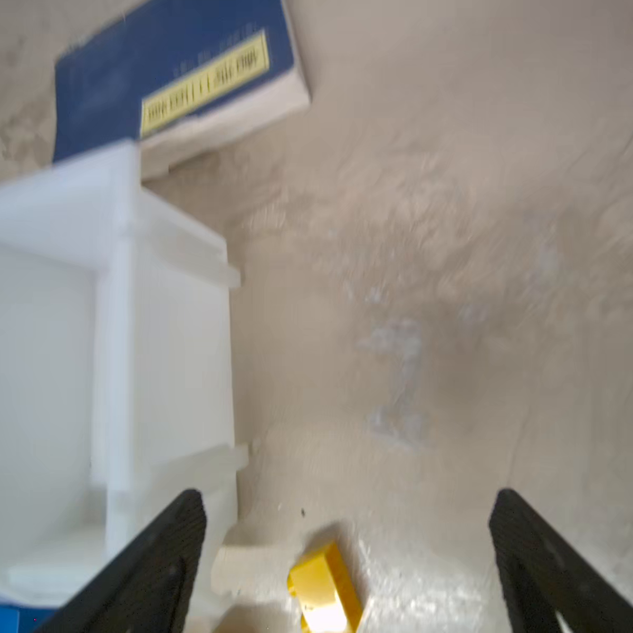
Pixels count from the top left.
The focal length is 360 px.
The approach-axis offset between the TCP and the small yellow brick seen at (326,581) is 0.028 m.
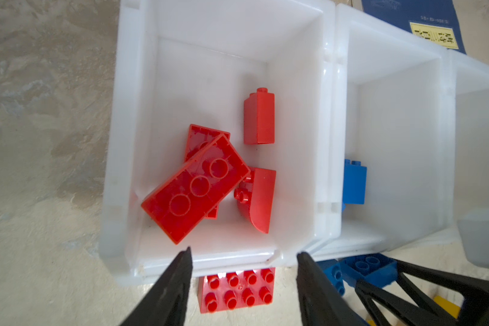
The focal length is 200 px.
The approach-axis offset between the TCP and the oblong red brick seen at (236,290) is 0.040 m.
